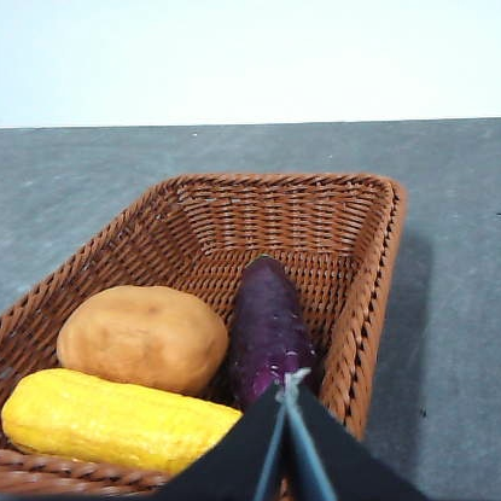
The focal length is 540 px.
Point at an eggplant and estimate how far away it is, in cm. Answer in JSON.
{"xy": [272, 344], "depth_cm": 25.9}
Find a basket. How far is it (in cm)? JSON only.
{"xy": [188, 236], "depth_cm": 42.5}
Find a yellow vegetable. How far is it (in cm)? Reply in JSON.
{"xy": [64, 413], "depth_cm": 23.5}
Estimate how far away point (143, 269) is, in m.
0.372
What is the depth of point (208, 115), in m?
0.770
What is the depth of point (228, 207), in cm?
42.6
